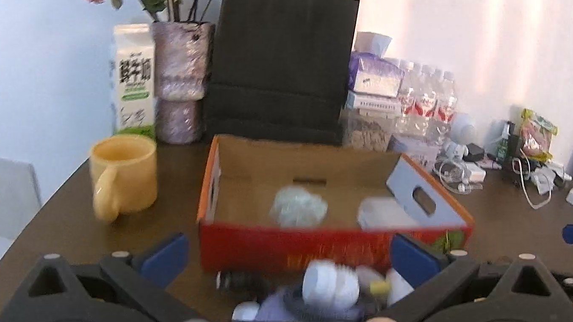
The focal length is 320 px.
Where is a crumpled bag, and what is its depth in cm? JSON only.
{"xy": [299, 207], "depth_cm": 37.1}
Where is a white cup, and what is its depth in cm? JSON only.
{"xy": [331, 284], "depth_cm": 25.7}
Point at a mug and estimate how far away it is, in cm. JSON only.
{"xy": [123, 178], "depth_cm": 35.8}
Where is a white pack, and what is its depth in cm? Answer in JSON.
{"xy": [382, 214], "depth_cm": 40.9}
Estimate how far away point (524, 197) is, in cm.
61.8
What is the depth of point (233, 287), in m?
0.295
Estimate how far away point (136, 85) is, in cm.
50.5
